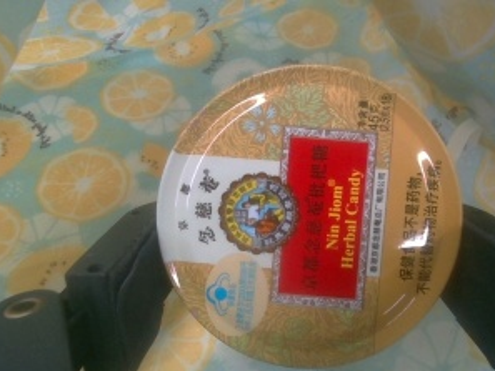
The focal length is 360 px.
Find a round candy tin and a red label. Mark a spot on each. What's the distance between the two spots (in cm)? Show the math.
Round candy tin: pixel (309, 197), depth ~ 7.4 cm
Red label: pixel (327, 162), depth ~ 7.4 cm
Offset across the image ~ 0.8 cm
Depth offset = 7.4 - 7.4 = 0.0 cm
Distance = sqrt(offset across the image**2 + depth offset**2) = sqrt(0.8**2 + 0.0**2) = 0.8 cm
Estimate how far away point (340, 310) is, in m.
0.078
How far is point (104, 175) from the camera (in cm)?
21.9
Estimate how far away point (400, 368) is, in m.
0.178
